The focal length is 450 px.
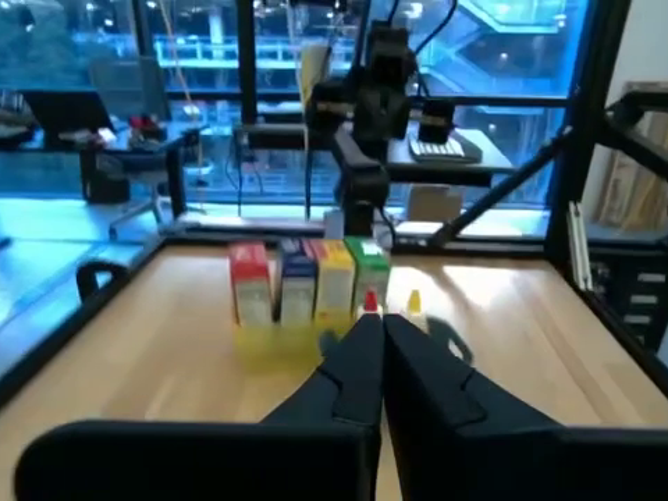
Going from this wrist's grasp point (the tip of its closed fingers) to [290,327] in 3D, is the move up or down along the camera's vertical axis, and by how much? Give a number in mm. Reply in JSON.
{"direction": "down", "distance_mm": 68}

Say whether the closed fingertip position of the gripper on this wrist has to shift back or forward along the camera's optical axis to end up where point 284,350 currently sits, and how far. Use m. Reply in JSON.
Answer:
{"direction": "forward", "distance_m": 0.412}

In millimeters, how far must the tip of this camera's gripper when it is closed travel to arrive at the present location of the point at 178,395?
441

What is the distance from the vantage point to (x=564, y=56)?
3259mm

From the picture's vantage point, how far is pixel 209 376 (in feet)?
1.696

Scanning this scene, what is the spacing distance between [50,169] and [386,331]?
4.186 metres

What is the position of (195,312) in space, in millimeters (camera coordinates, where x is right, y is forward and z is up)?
(-198, 643, -89)

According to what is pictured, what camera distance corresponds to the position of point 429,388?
6.8 cm

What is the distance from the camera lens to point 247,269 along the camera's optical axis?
495 mm

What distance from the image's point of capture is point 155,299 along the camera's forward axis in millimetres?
674

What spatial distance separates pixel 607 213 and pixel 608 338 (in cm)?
338.2

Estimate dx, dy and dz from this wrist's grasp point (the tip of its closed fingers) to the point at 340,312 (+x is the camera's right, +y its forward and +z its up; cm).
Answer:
(-0.4, 40.5, -5.1)

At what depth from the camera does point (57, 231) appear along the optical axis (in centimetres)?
311.2

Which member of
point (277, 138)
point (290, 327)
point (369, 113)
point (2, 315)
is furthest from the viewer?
point (2, 315)

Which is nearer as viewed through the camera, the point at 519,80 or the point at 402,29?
the point at 402,29

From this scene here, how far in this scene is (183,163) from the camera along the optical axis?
2339 millimetres

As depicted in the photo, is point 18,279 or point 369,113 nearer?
point 369,113

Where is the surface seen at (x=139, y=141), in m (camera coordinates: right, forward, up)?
(-0.878, 2.037, 0.493)

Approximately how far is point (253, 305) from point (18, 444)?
0.256 metres

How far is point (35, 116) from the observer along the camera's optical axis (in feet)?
7.110

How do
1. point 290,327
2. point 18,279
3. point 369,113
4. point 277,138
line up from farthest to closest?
point 18,279, point 277,138, point 369,113, point 290,327

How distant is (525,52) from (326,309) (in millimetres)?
3431

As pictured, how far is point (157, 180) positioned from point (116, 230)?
1.513ft

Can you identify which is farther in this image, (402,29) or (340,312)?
(402,29)

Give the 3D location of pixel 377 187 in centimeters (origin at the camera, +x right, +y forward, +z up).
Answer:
(7.4, 76.0, 10.6)

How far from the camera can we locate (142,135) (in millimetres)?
2102

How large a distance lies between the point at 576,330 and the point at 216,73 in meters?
3.425
